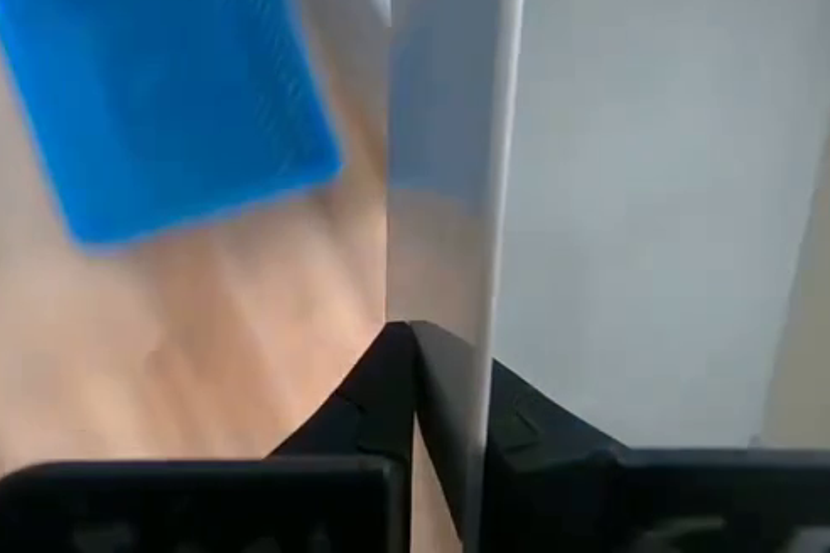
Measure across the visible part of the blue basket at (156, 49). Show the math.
True size ≈ 13.2 cm
Edge pixels: (26, 104), (294, 15)
Apparent size = √((294 − 26)² + (104 − 15)²) = 282 px
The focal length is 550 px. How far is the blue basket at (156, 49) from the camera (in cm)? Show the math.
Depth = focal length × true size ÷ apparent size = 550 × 13.2 ÷ 282 = 25.7 cm
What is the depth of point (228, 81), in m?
0.29
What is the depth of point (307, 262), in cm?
29.6
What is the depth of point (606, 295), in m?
0.16
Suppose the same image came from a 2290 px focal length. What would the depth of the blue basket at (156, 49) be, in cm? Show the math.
Depth = focal length × true size ÷ apparent size = 2290 × 13.2 ÷ 282 = 107.2 cm
